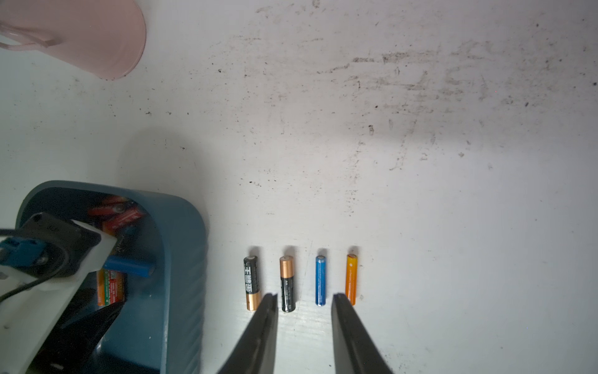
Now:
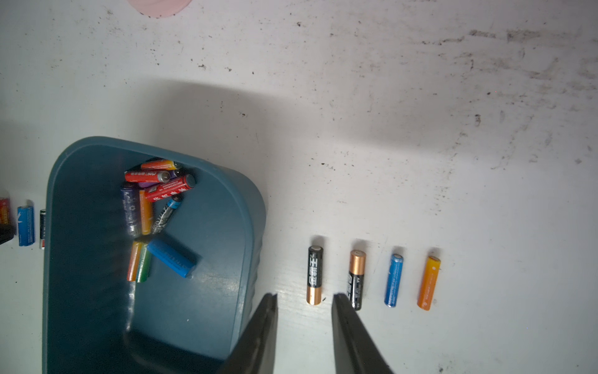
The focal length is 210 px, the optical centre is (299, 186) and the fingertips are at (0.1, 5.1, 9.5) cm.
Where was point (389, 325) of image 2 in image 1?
[325, 324]
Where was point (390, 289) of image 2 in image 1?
[317, 288]
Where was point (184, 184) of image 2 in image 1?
[135, 212]
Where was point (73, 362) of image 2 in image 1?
out of view
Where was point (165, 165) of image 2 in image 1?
[118, 199]
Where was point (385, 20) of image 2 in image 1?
[286, 59]
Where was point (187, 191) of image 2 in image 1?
[141, 218]
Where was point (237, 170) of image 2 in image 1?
[181, 195]
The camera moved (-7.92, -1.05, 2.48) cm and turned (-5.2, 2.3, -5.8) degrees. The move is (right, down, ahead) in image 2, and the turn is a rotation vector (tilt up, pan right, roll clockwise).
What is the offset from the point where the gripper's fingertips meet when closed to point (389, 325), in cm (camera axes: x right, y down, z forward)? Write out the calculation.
Same point in image 1: (325, 324)
Lens distortion: small
Corrected for the turn = (325, 324) rotated by (5.2, -2.3, 5.8) degrees = (303, 299)
Shift in x = 303 − 389 = -86 px
Pixels from centre = 303 − 299 = 4 px
Depth = (focal length × move right − pixels from centre × move ahead) ÷ shift = (210 × (-7.92) − 4 × 2.48) ÷ (-86) = (-1663.2 − 9.92) ÷ (-86) = -1673.12 ÷ (-86) = 19.5 cm
Right of the camera ≈ 8.4 cm
Down from the camera ≈ 12.1 cm
Offset = (right, down, depth) − fingertips = (8.4, 12.1, 19.5) − (0.1, 5.1, 9.5) = (8.3, 7.0, 10.0) cm
Would closing now pinch that exact spot? no
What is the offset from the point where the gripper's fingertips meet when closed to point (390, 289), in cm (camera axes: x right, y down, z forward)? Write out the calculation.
Same point in image 1: (317, 288)
Lens distortion: small
Corrected for the turn = (317, 288) rotated by (5.2, -2.3, 5.8) degrees = (299, 266)
Shift in x = 299 − 390 = -91 px
Pixels from centre = 299 − 299 = 0 px
Depth = (focal length × move right − pixels from centre × move ahead) ÷ shift = (210 × (-7.92) − 0 × 2.48) ÷ (-91) = (-1663.2 − 0) ÷ (-91) = -1663.2 ÷ (-91) = 18.3 cm
Right of the camera ≈ 7.9 cm
Down from the camera ≈ 8.3 cm
Offset = (right, down, depth) − fingertips = (7.9, 8.3, 18.3) − (0.1, 5.1, 9.5) = (7.8, 3.2, 8.8) cm
Would closing now pinch that exact spot? no
